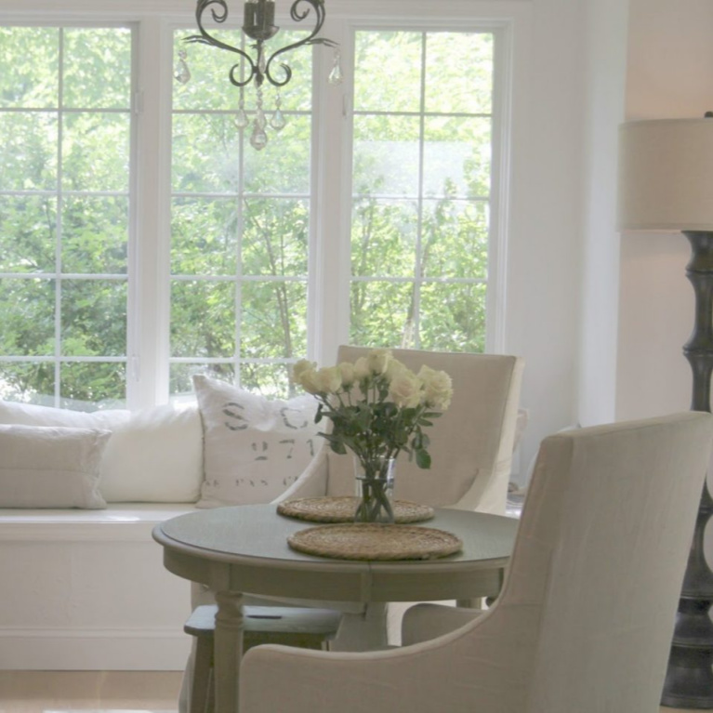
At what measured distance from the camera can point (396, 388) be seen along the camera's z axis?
15.0 ft

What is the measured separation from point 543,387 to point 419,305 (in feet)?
1.96

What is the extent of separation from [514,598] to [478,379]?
2923mm

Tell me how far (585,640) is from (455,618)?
80 centimetres

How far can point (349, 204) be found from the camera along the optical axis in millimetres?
7991

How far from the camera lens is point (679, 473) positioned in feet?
11.7

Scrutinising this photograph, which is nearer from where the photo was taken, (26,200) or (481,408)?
(481,408)

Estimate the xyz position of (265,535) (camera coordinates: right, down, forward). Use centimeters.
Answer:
(-20, 40, 446)

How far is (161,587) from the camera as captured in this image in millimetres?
6825

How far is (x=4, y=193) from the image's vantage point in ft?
26.1

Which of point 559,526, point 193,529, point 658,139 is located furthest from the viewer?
point 658,139

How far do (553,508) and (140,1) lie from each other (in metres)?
5.00

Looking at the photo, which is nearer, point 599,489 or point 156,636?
point 599,489

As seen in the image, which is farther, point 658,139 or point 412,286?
point 412,286

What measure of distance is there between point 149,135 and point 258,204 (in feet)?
1.68

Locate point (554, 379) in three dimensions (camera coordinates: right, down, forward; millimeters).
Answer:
(778, 91, 7951)

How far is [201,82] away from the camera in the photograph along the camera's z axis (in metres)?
7.93

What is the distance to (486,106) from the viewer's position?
806 centimetres

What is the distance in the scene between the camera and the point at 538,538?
3.22 m

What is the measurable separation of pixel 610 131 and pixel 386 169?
120cm

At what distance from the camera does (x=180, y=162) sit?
313 inches

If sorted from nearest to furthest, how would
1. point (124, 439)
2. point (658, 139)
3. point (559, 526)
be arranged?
point (559, 526)
point (658, 139)
point (124, 439)

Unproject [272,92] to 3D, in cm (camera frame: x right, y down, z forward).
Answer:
(-33, -105, 801)
